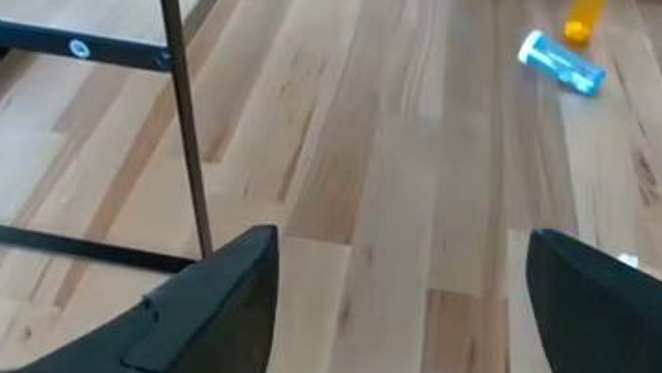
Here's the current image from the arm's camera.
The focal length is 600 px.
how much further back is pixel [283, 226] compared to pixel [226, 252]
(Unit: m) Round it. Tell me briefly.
Roughly 0.25 meters farther from the camera.
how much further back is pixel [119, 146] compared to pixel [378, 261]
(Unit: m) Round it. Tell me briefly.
Roughly 0.05 meters farther from the camera.
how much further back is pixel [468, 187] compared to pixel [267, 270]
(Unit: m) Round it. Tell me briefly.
Roughly 0.28 meters farther from the camera.
